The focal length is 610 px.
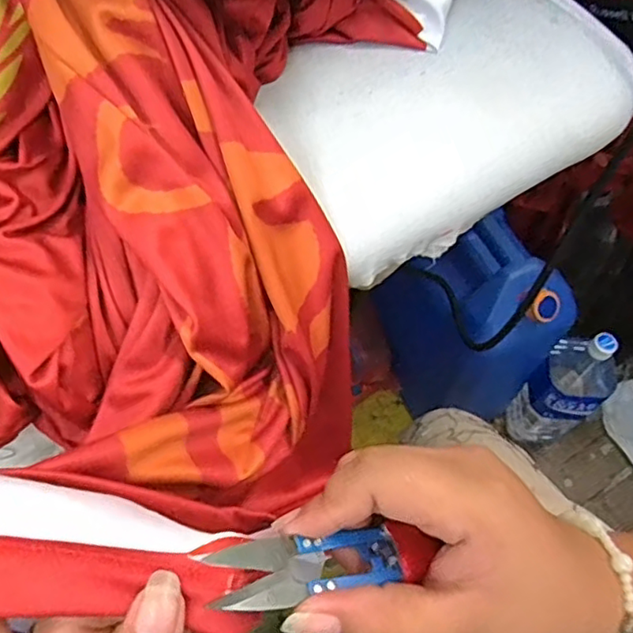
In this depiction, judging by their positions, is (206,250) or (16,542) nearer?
(16,542)

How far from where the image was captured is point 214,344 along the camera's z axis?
0.308 meters

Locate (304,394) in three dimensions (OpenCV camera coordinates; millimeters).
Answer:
(-7, 46, 361)

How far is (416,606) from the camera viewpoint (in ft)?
0.682

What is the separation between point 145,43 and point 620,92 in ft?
1.054

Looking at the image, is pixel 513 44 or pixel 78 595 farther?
pixel 513 44

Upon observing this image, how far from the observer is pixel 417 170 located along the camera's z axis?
1.253 feet

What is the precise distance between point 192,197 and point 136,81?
0.200 feet

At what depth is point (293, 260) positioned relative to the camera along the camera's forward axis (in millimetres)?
345

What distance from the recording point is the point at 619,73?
0.423m

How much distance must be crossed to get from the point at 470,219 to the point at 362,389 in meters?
0.625

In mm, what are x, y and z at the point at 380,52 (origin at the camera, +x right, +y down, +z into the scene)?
(44, -182, 420)

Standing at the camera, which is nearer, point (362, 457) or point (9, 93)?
point (362, 457)

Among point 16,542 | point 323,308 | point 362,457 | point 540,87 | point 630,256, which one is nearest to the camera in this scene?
point 16,542

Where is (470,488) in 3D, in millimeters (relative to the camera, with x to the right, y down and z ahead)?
(53, 59, 209)

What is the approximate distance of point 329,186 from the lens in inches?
14.50

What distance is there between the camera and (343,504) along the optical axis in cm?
21.2

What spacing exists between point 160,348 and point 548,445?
0.902 metres

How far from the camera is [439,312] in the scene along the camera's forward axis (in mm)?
812

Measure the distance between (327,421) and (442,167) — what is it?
0.189 meters

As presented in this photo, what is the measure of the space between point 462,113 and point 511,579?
11.63 inches

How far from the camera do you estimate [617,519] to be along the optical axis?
39.56 inches

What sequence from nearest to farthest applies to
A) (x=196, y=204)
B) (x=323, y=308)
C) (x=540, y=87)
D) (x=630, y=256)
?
(x=196, y=204), (x=323, y=308), (x=540, y=87), (x=630, y=256)
